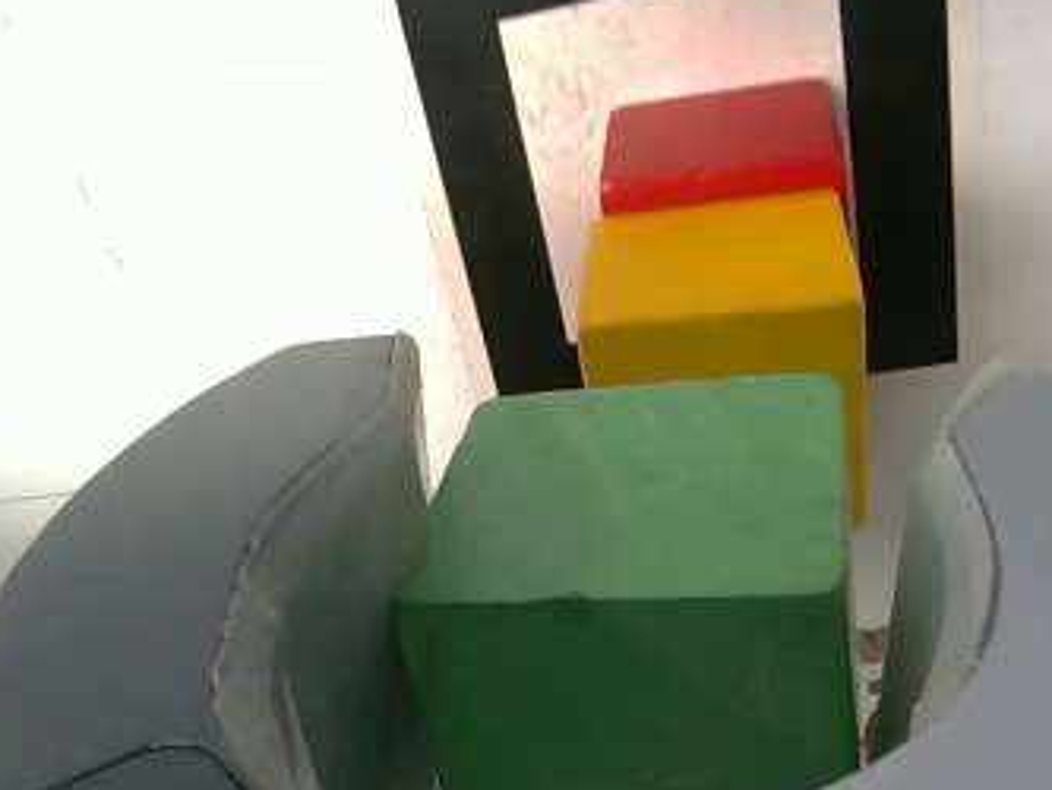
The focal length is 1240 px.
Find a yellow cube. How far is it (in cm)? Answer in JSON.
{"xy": [721, 295], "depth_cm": 17.8}
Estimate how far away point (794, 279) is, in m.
0.177
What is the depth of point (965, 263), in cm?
24.6
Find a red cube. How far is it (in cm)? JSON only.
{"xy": [721, 143], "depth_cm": 21.0}
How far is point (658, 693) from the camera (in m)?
0.107
